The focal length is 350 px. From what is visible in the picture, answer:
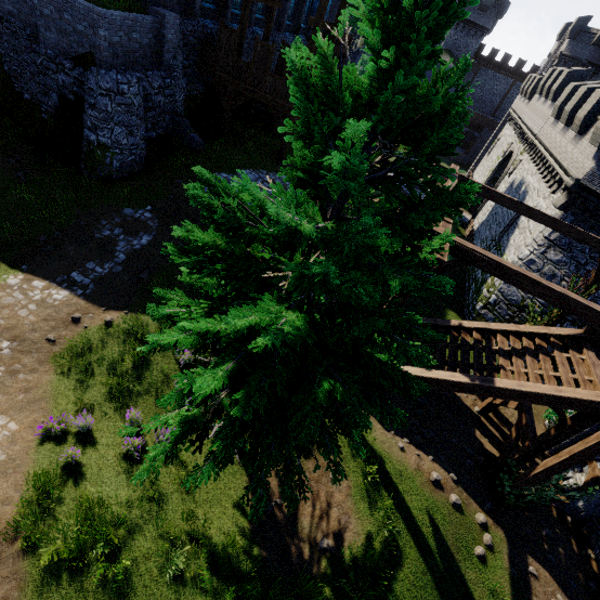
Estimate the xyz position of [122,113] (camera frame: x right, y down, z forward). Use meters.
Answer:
(-7.72, -8.08, 14.88)

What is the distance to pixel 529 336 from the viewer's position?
41.1ft

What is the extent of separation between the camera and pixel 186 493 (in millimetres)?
8703

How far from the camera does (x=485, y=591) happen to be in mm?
9229

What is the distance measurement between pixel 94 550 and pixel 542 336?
14.3 m

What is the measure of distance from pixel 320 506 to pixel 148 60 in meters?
19.7

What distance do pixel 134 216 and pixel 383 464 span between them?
1353cm

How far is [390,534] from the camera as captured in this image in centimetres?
899

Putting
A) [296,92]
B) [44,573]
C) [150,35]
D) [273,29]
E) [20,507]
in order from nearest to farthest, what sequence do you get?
1. [296,92]
2. [44,573]
3. [20,507]
4. [150,35]
5. [273,29]

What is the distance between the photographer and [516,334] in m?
12.7

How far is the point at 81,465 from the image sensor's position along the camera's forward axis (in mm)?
8315

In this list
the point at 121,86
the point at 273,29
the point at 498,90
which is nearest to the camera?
the point at 121,86

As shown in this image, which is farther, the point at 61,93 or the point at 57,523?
the point at 61,93

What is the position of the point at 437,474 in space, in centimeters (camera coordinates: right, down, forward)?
(414, 534, 1062)

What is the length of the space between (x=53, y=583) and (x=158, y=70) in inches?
772

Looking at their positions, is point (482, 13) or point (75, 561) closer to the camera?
point (75, 561)

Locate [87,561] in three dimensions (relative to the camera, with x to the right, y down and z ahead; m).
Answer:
(-4.41, 5.41, 6.87)

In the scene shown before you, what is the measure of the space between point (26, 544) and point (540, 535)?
1390 centimetres

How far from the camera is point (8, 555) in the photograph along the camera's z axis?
6.60m

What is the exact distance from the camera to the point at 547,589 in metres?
9.75

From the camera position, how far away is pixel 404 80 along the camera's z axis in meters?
3.51

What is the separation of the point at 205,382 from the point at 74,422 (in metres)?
6.75

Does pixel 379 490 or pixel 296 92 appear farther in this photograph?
pixel 379 490
